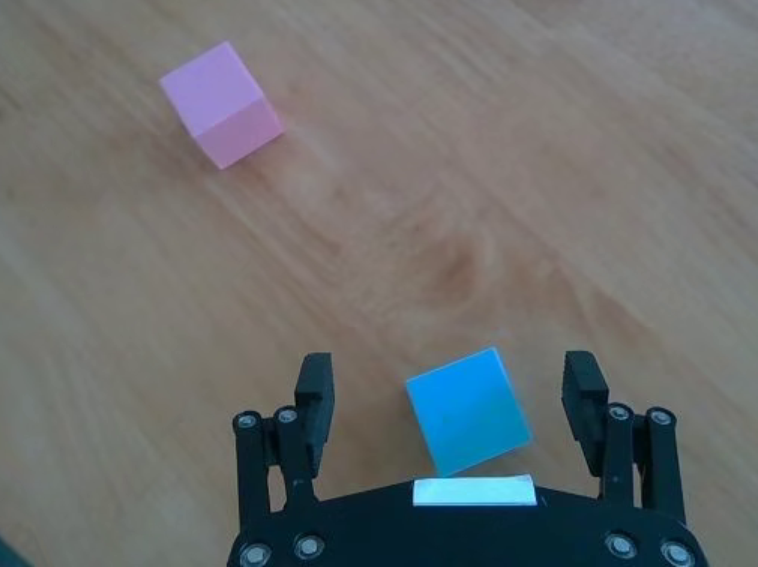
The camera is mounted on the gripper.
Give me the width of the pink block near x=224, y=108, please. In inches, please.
1.2 inches
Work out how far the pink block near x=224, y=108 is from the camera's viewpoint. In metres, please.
0.215 metres
